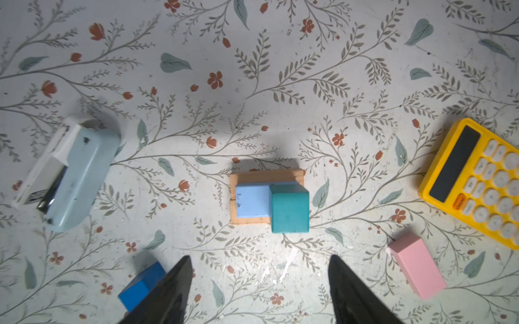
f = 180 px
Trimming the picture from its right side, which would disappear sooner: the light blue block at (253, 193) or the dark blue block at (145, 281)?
the light blue block

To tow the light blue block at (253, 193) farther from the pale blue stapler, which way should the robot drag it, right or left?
right

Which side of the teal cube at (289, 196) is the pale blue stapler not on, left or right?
right

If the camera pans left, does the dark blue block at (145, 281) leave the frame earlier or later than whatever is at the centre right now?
later

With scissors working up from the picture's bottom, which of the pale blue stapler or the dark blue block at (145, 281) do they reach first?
the dark blue block

